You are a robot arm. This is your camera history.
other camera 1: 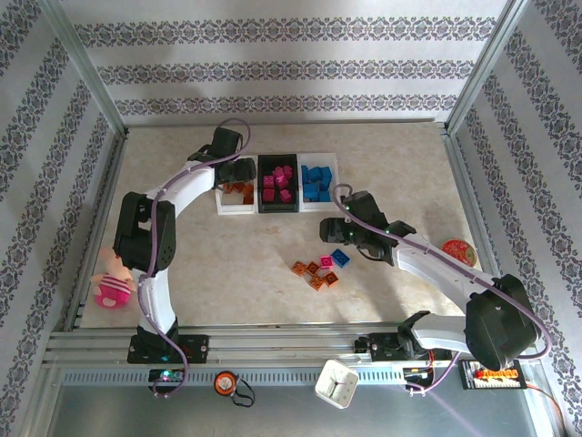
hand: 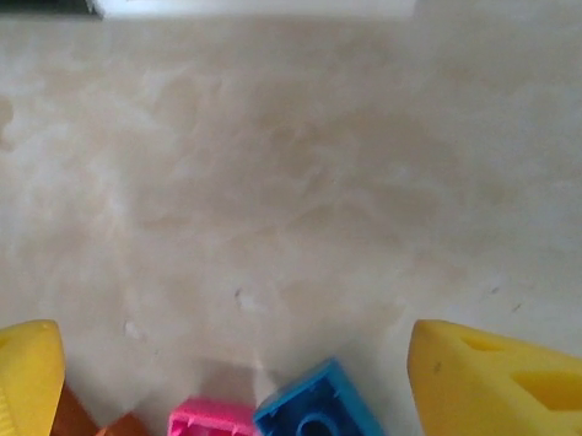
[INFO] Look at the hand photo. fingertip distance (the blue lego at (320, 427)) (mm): 89
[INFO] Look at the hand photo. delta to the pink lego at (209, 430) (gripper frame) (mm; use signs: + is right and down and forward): [-9, +87, +43]
